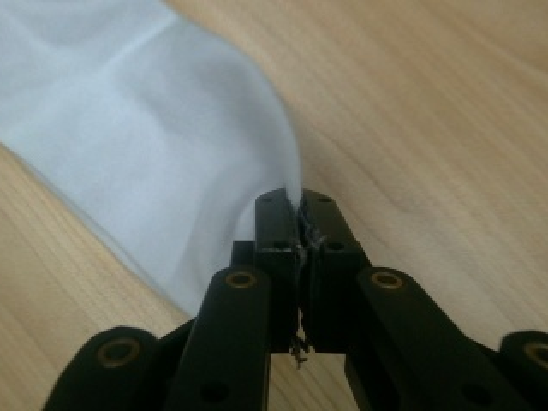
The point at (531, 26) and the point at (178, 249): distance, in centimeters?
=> 18.0
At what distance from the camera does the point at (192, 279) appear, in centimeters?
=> 12.9
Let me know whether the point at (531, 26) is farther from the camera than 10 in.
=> no
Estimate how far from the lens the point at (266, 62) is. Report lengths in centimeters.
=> 15.6
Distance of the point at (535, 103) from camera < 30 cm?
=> yes
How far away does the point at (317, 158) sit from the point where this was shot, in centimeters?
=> 15.3
